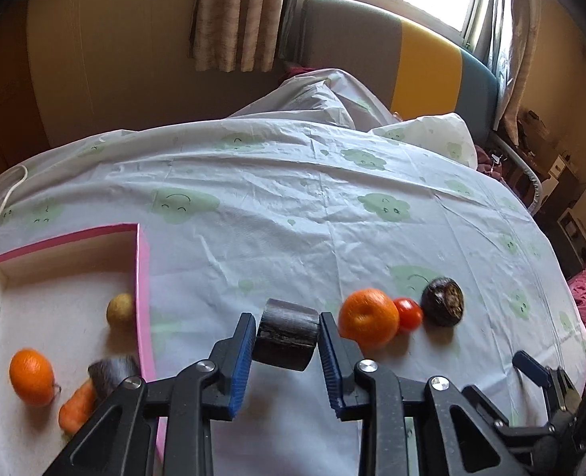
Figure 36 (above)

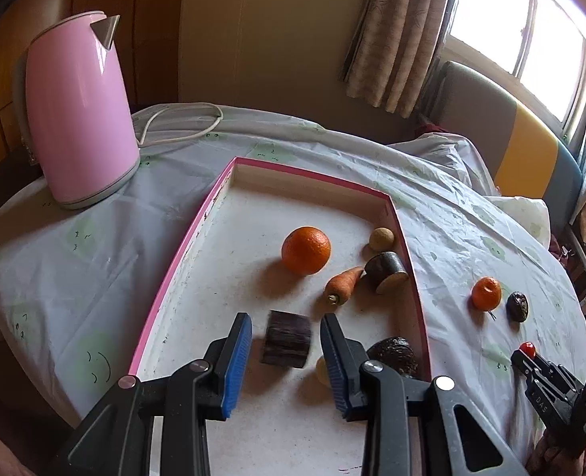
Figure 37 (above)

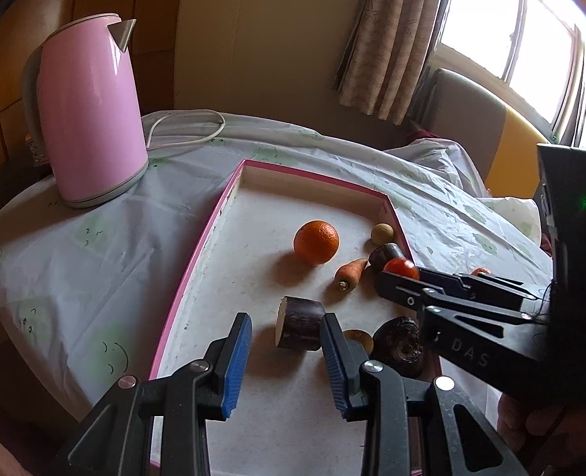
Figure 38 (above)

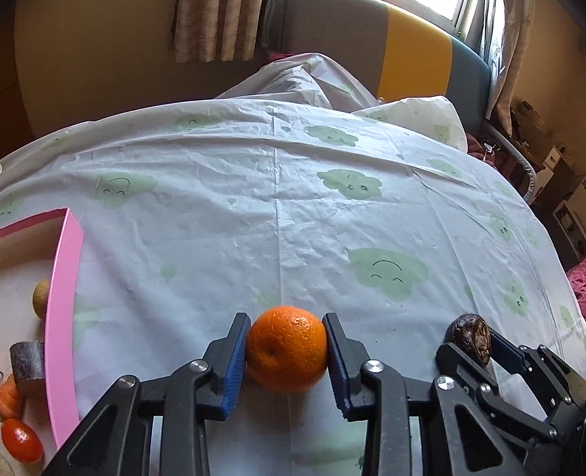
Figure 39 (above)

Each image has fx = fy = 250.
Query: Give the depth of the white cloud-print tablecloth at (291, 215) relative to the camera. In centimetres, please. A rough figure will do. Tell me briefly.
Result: Roughly 19 cm from the viewpoint.
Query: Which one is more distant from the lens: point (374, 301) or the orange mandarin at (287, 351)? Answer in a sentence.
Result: That would be point (374, 301).
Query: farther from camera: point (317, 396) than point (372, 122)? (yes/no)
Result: No
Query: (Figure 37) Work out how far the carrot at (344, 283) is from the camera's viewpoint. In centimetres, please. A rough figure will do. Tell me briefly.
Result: About 18 cm.
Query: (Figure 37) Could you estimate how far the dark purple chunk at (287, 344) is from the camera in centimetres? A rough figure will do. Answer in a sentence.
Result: I'd estimate 13 cm.
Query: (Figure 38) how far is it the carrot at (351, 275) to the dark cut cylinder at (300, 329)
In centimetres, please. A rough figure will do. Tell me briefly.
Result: About 8 cm.
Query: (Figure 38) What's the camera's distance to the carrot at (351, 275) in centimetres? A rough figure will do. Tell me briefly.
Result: 20 cm or so.
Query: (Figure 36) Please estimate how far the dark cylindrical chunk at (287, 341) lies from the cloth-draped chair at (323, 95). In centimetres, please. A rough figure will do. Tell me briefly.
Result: 57 cm
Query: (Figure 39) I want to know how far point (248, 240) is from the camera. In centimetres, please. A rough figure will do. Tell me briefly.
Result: About 17 cm.
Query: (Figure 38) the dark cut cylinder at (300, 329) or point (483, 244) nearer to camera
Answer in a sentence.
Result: I'd say the dark cut cylinder at (300, 329).
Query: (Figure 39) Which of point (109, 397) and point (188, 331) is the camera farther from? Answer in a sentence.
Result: Point (188, 331) is further.
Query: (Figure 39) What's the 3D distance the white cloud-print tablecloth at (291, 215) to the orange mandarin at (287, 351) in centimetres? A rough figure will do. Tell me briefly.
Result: Roughly 12 cm in a straight line.
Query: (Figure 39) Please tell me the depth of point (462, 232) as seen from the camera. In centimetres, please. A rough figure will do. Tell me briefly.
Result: 22 cm from the camera.
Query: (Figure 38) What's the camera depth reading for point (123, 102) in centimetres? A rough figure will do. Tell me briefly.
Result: 20 cm.
